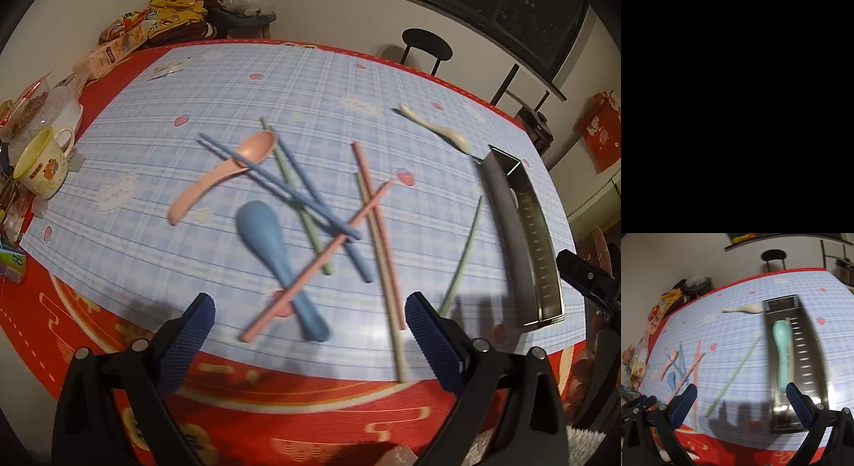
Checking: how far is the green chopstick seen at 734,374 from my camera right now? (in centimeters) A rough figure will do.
Its depth is about 23 cm.

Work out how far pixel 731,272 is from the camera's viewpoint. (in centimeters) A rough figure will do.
About 105 cm from the camera.

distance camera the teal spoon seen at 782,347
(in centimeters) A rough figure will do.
It's about 20 cm away.

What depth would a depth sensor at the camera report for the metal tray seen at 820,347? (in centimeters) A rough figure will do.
The depth is 14 cm.

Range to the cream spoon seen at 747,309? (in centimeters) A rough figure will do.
It's about 31 cm away.

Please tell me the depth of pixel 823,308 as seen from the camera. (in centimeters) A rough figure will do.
Estimated at 21 cm.

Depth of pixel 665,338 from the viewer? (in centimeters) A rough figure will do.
Estimated at 54 cm.

